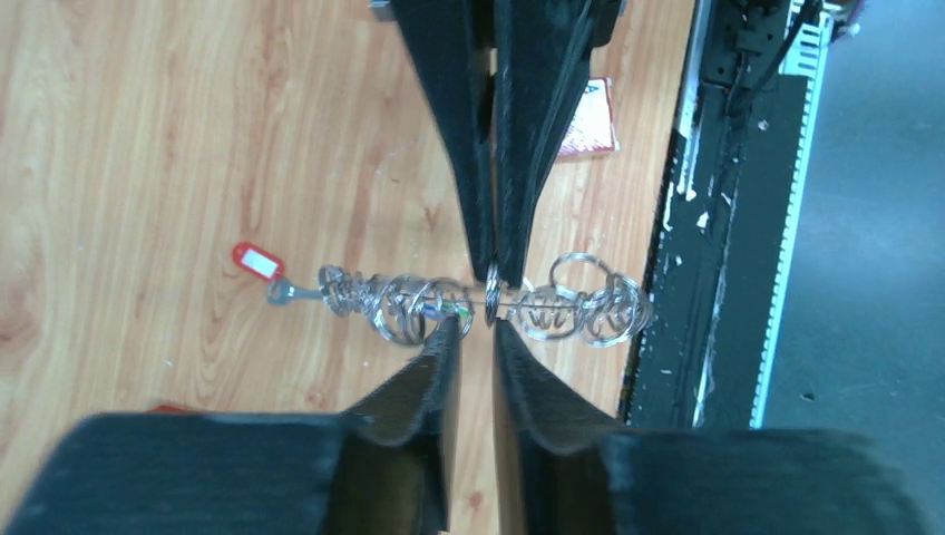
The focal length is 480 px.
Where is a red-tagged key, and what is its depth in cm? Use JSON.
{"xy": [257, 261], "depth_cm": 42.6}
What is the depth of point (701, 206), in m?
0.451
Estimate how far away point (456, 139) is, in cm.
11.7
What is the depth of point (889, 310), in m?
0.462
